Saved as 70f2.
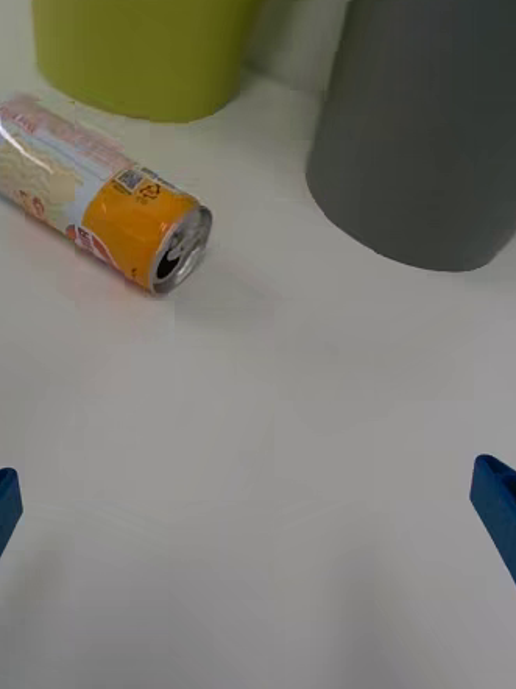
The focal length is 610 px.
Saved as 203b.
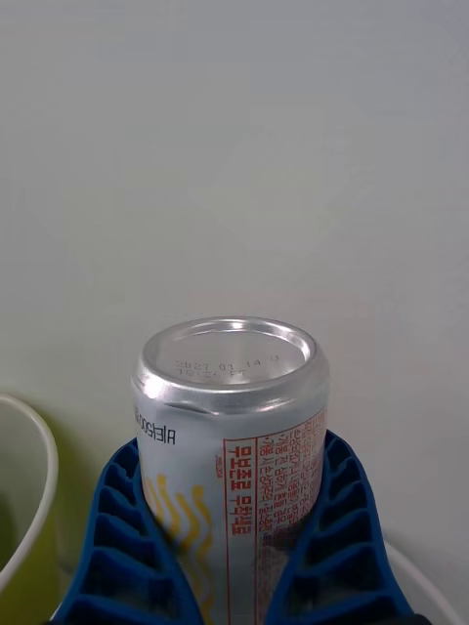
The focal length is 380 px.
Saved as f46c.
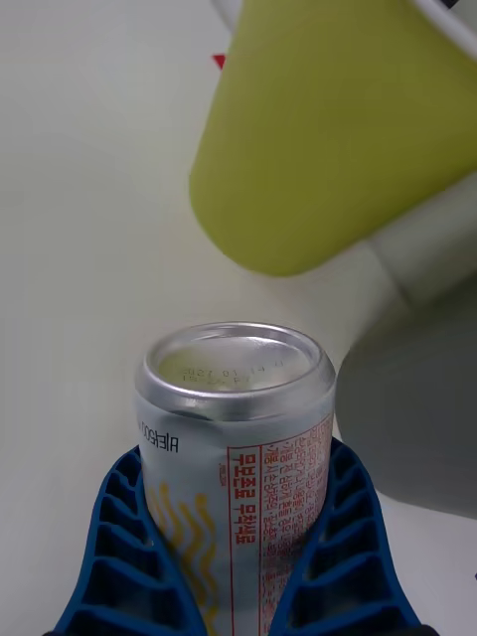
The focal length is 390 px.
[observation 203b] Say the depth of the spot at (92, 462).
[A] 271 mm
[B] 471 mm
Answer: A
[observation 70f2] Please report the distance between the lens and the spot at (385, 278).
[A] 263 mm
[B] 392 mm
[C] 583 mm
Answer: B
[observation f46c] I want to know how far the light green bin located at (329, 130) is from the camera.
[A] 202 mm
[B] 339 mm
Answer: A
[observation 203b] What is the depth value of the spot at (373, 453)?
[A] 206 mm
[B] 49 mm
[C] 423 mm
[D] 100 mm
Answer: A
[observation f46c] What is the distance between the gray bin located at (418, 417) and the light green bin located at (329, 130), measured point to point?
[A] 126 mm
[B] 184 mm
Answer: B
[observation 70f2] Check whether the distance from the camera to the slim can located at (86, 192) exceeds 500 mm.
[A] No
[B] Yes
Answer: A
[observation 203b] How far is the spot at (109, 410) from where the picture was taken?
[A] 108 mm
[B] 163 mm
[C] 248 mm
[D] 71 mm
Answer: C
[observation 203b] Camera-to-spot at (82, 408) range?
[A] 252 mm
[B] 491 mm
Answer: A
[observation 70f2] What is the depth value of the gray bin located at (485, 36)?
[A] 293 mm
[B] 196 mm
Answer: A
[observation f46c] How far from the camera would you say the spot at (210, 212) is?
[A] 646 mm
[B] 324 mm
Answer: B
